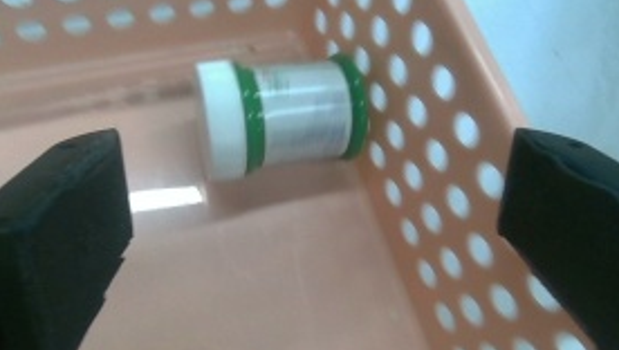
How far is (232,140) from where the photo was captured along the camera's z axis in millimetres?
157

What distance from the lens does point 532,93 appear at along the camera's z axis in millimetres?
233

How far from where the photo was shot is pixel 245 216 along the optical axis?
0.180 meters

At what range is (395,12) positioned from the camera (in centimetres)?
15.0

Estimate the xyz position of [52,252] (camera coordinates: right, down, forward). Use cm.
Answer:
(-3.8, 1.1, 7.0)

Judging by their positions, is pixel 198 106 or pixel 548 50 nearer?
pixel 198 106

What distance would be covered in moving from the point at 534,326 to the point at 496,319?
0.044ft

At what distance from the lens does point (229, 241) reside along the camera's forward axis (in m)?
0.175

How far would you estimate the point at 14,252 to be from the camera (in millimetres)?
63

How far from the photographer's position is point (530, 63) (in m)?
0.240

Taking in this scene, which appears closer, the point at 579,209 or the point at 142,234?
the point at 579,209

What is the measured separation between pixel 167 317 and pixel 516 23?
0.702ft

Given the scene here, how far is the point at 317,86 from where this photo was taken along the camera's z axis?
0.545ft

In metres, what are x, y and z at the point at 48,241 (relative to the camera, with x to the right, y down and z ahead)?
(-0.038, 0.010, 0.068)

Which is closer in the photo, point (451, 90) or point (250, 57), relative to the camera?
point (451, 90)

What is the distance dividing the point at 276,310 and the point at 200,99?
0.077 metres

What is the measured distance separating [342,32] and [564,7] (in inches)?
5.78

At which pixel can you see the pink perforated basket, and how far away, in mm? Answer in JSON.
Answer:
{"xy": [442, 198], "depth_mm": 148}

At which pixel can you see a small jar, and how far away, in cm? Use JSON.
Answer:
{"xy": [283, 115], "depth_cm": 16.2}
